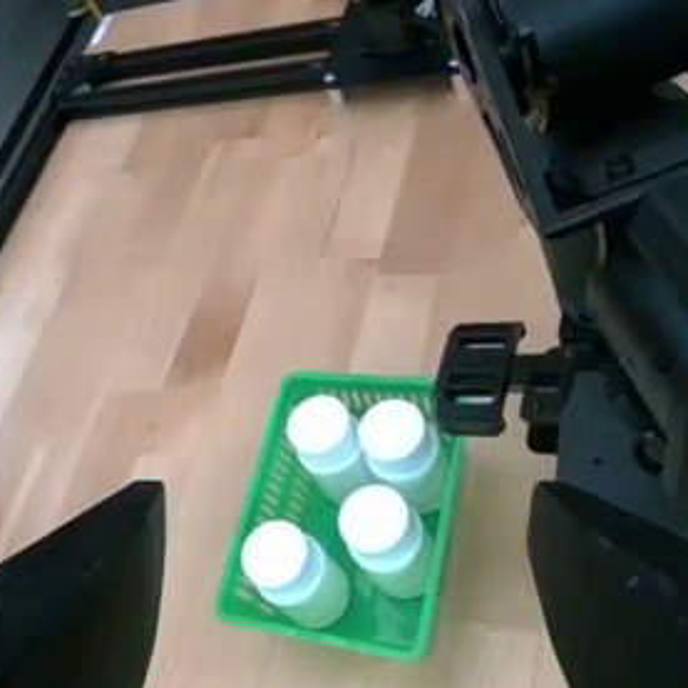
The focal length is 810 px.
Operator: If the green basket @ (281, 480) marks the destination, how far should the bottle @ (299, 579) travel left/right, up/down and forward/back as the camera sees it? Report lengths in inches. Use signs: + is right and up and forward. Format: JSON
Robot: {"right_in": -0.2, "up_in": 1.6, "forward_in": 2.7}
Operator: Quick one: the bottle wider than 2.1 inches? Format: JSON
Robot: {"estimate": false}
